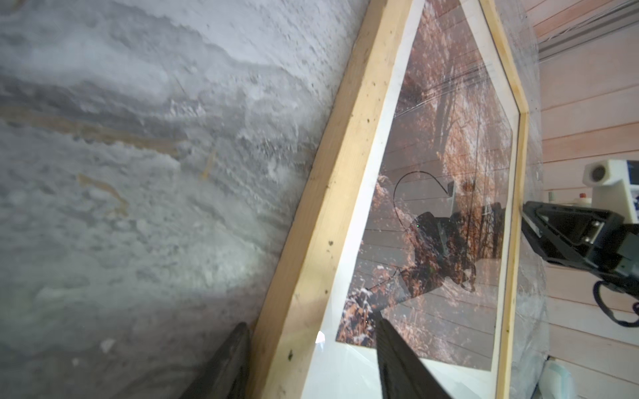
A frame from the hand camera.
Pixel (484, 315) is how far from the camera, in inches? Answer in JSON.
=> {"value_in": 9.8}
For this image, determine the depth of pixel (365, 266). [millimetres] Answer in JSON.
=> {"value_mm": 137}
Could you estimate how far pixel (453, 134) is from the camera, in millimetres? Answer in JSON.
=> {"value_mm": 215}
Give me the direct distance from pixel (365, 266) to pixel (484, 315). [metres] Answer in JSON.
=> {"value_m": 0.209}
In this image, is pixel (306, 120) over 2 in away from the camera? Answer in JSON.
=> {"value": true}
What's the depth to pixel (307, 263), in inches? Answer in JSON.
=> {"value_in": 3.8}
